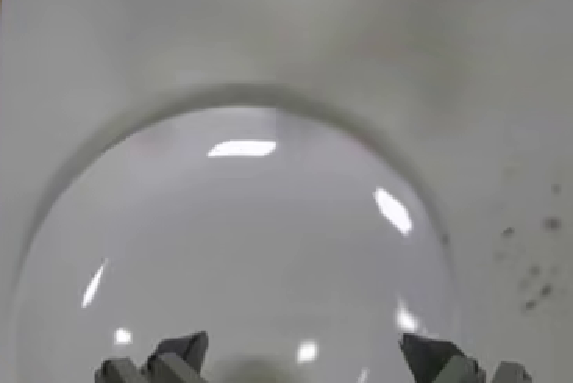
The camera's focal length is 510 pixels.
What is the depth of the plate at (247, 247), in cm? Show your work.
Real size: about 30.1 cm
Opposite edges: (18, 333), (427, 213)
Size in pixels = sqrt((427 - 18)^2 + (333 - 213)^2) = 426 px
Depth = focal length * real size / size in pixels = 510 * 30.1 / 426 = 36.0 cm
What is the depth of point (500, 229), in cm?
42.4
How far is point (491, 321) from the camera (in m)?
0.424
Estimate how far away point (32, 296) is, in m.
0.345
